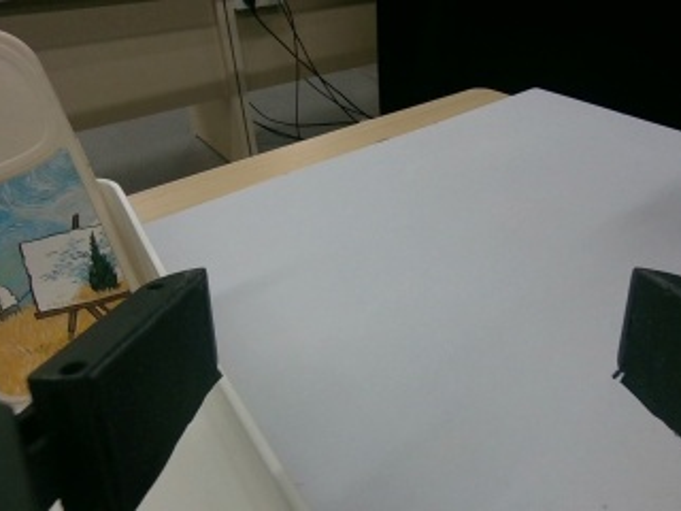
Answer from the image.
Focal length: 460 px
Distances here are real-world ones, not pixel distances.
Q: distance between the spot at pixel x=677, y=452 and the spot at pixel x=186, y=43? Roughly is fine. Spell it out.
sixty-six inches
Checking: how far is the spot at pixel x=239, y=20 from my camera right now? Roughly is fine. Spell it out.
sixty-one inches
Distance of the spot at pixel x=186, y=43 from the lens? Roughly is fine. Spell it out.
sixty inches
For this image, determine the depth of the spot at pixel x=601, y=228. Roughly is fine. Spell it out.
fourteen inches
